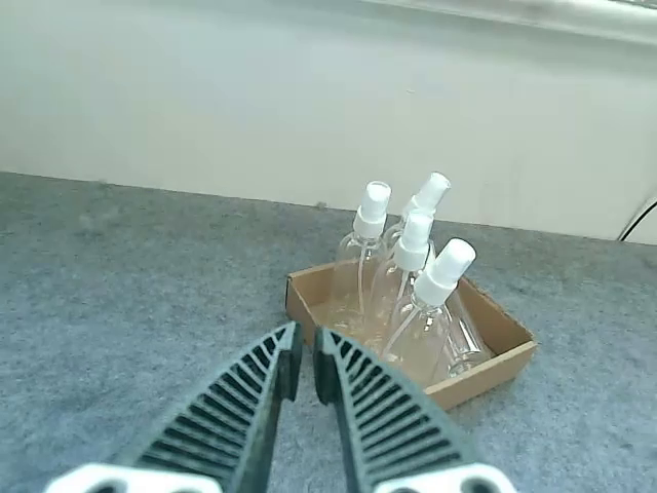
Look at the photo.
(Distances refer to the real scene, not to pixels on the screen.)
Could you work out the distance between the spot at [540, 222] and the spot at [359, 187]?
23 cm
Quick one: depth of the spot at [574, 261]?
54 cm
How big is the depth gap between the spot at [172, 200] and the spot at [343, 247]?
18 cm
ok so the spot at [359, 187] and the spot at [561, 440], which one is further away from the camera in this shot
the spot at [359, 187]
